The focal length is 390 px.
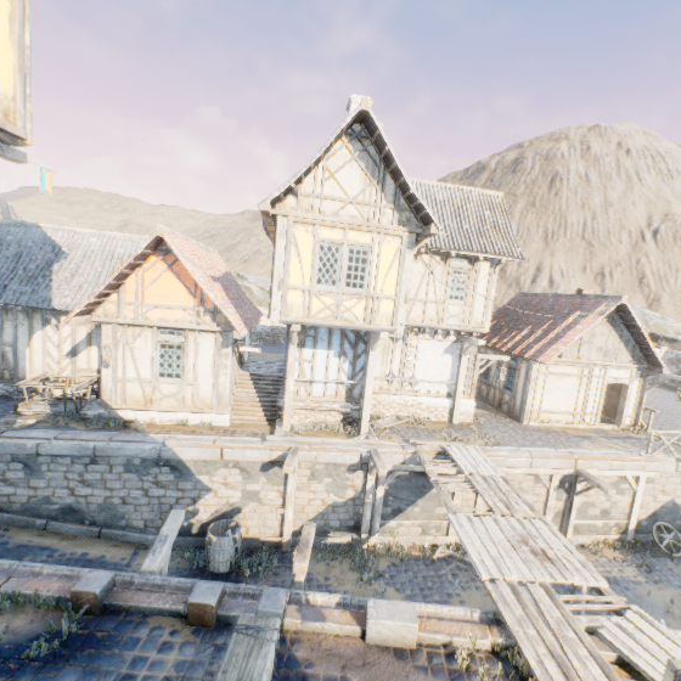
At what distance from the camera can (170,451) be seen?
1164 cm

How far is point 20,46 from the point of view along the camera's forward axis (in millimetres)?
6381

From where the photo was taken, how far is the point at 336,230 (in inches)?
452

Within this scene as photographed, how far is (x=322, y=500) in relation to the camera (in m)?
12.6

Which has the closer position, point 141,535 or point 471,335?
point 141,535

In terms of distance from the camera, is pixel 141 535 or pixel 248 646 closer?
pixel 248 646

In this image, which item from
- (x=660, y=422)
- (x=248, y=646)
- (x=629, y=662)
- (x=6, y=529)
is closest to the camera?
(x=248, y=646)

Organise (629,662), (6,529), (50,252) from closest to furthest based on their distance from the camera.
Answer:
(629,662) < (6,529) < (50,252)

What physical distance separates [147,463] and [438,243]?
12365 millimetres

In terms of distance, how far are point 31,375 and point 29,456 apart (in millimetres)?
5064

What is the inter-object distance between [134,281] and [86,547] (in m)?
7.93

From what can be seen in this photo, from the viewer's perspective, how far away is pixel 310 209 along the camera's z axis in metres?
11.2

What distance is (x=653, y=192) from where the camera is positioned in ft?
231

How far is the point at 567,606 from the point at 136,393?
13.0m

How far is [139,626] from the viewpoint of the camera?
5638 millimetres

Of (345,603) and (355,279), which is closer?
(345,603)

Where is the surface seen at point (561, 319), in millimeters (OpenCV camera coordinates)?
(10233, -994, 17658)

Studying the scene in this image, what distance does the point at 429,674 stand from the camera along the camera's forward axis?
5214 mm

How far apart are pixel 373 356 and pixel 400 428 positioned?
3623 millimetres

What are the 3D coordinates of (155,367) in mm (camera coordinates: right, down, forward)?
(-6171, 913, 13224)

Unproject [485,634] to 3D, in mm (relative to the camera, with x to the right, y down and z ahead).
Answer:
(2212, 4460, 5738)

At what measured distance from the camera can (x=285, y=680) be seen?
5.00 meters

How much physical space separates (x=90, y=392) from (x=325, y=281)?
9.88 metres
